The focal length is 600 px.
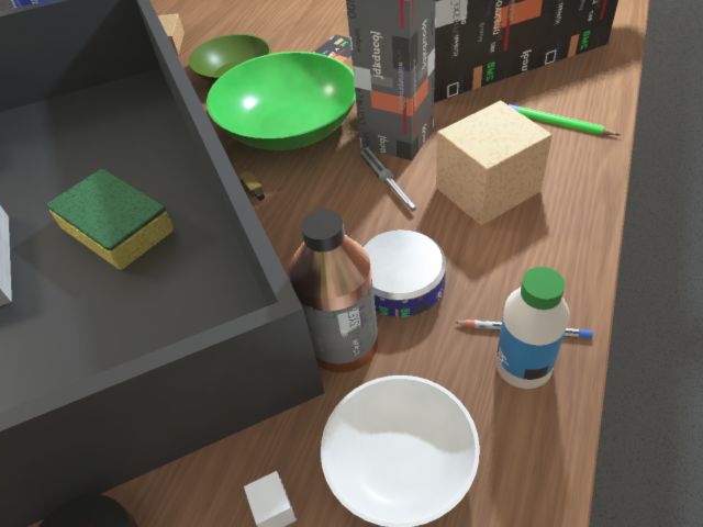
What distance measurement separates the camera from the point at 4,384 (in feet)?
1.767

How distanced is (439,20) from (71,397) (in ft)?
1.790

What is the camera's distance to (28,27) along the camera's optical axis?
0.769m

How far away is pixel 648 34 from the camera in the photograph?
6.588ft

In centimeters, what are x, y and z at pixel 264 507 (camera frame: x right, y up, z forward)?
(-6.0, -17.1, 42.1)

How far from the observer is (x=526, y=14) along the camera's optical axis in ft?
2.390

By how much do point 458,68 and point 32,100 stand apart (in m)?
0.570

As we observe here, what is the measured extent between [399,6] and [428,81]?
0.389 ft

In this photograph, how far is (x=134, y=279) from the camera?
0.606 metres

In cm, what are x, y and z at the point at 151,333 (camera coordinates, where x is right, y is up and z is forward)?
(-18.3, -6.4, 56.1)

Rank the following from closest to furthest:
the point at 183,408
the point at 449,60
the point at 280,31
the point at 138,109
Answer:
the point at 183,408
the point at 449,60
the point at 138,109
the point at 280,31

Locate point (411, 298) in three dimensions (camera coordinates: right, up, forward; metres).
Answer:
(0.053, -0.031, 0.524)

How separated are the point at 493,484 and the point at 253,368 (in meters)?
0.199

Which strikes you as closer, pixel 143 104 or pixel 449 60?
pixel 449 60

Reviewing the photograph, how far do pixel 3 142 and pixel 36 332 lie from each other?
332 millimetres

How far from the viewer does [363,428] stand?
474mm

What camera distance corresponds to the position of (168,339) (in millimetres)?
554

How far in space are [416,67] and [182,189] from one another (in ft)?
0.964

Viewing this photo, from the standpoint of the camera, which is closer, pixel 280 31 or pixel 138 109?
pixel 138 109

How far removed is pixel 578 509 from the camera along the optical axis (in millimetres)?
423

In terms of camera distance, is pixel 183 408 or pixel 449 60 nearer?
pixel 183 408

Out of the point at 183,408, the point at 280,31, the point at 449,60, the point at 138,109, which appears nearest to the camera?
the point at 183,408

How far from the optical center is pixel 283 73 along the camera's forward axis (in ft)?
2.579
